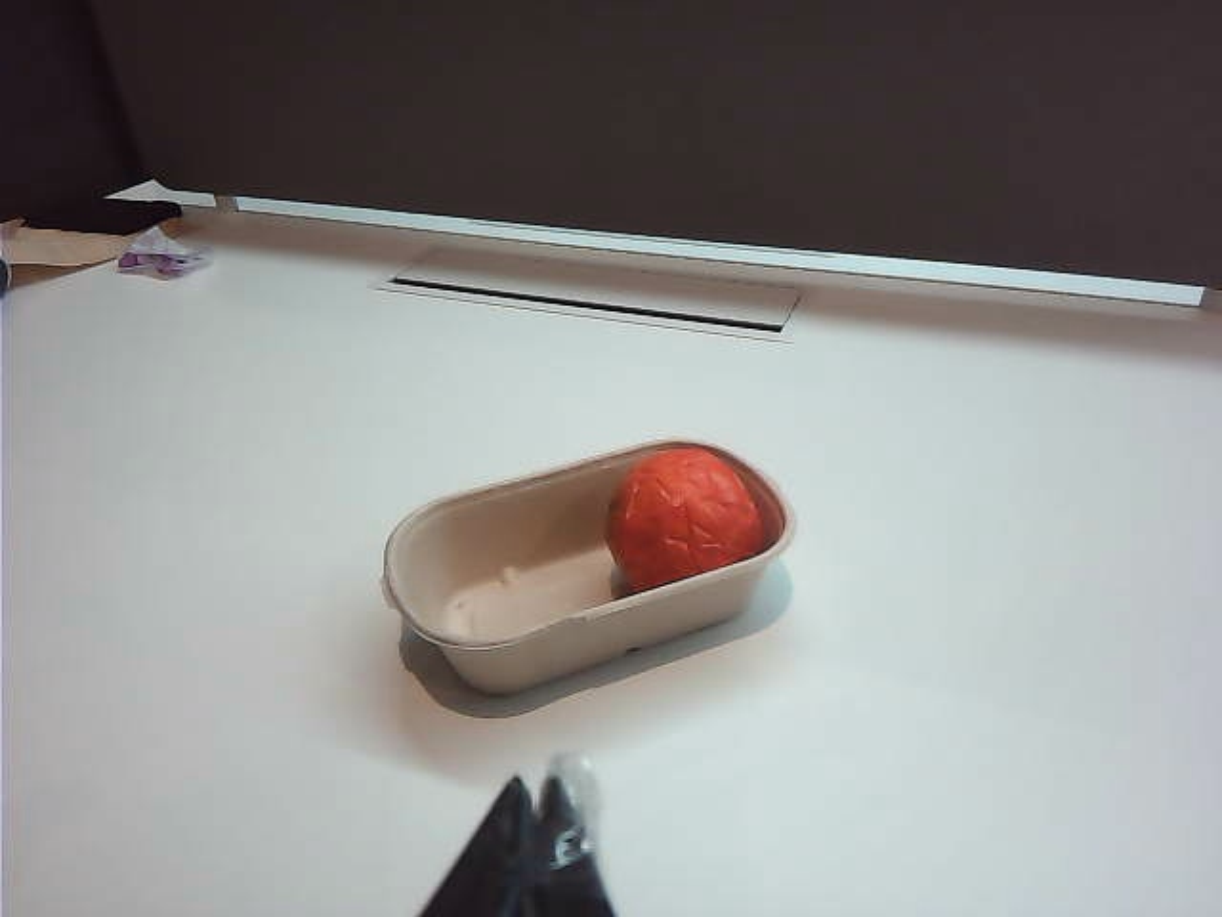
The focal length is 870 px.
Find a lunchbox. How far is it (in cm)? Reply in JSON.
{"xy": [503, 574], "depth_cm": 45.0}
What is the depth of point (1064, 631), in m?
0.411
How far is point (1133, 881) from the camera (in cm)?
30.8
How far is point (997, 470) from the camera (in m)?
0.523
